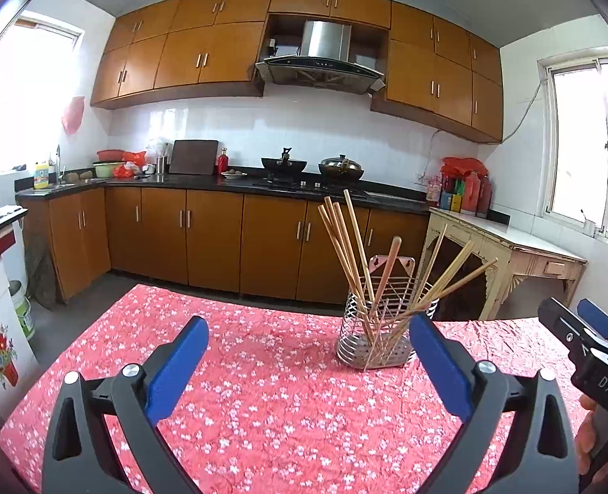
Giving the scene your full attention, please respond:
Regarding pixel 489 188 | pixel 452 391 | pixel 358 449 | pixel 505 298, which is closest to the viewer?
pixel 452 391

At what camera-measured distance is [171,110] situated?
1726 mm

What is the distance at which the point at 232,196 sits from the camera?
4.610 feet

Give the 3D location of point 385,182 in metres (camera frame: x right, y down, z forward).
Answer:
(0.671, -0.535, 1.928)

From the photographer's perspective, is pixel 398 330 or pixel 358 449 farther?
pixel 398 330

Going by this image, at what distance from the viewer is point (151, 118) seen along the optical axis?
1.74m

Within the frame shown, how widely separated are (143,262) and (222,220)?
0.74m

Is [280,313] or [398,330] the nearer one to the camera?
[398,330]

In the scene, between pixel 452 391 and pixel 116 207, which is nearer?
pixel 452 391

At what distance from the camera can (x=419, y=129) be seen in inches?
70.23

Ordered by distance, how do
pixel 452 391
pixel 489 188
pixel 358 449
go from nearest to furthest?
pixel 452 391, pixel 358 449, pixel 489 188

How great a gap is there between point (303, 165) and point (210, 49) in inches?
45.00

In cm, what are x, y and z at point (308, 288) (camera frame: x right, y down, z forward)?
(2.7, 26.6, 160.1)

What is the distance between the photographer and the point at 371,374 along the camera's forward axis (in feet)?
1.12

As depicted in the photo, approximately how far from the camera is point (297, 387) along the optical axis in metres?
0.31

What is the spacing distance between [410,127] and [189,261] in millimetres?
2015

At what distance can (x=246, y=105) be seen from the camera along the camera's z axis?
1742mm

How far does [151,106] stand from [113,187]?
3.041ft

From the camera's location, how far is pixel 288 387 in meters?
0.30

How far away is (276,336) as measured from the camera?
41.0 cm

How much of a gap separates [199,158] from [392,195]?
5.294 feet

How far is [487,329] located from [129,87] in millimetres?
2527

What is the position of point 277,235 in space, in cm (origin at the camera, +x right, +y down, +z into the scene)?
(-16.0, -6.8, 148.5)
